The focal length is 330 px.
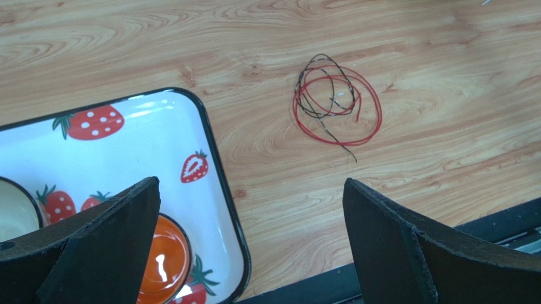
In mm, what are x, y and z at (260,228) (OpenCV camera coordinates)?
(-12, 90, 395)

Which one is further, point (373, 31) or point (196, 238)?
point (373, 31)

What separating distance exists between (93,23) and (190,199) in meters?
0.282

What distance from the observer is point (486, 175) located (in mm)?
464

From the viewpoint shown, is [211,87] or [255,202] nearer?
[255,202]

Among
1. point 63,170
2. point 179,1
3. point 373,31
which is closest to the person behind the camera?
point 63,170

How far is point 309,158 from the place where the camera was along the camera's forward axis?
1.412 ft

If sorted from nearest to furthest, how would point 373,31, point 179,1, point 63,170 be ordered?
1. point 63,170
2. point 179,1
3. point 373,31

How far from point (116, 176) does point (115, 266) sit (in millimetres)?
314

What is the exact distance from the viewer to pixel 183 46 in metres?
0.449

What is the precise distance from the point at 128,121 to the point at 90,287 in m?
0.351

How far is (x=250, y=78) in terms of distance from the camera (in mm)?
451

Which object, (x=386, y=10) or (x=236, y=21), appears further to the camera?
(x=386, y=10)

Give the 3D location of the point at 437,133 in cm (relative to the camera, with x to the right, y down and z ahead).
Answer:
(23.1, -2.6, 47.2)

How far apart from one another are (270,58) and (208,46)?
3.50 inches

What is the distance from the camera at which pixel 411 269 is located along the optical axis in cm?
8.8

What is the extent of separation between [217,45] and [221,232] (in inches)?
10.02

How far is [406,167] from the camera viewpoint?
1.472 ft

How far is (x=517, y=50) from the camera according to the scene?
0.539 m

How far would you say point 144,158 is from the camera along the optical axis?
1.290 feet

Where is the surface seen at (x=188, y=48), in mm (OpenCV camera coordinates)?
(-114, -143, 449)

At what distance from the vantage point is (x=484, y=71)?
20.32 inches

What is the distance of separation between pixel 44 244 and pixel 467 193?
0.493m
